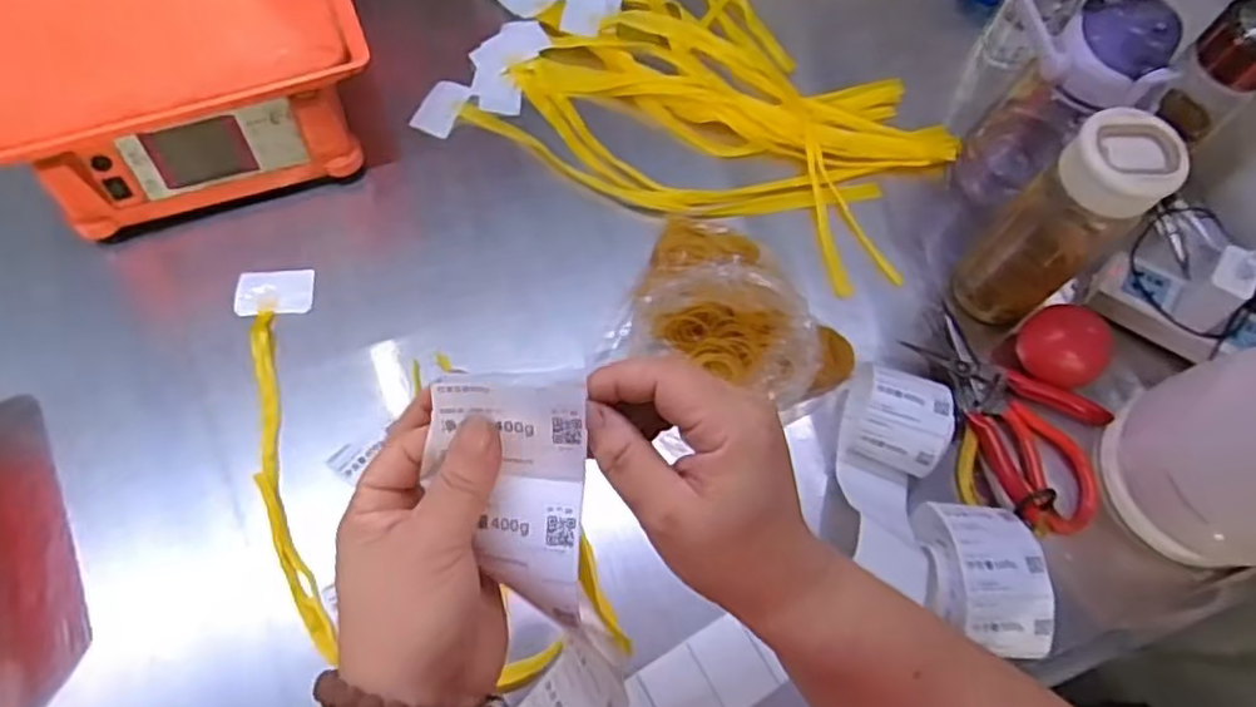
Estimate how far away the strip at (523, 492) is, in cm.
31.7
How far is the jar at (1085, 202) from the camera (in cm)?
60.4
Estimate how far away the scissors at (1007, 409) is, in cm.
64.0
